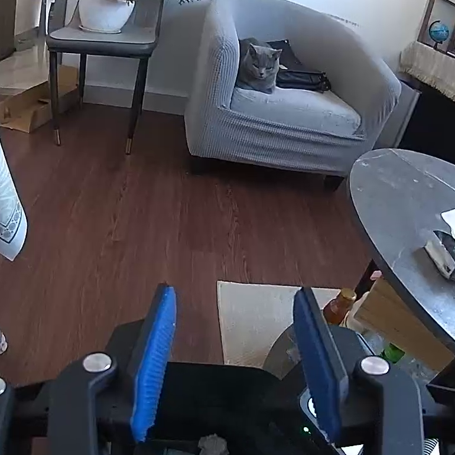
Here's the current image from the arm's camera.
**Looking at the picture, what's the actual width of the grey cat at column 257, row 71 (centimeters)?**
about 12.4 cm

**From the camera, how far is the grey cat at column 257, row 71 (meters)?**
about 1.078 m

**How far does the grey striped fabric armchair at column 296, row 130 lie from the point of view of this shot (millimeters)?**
about 1203 mm

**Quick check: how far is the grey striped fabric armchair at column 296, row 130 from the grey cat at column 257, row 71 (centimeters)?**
about 24.7 cm

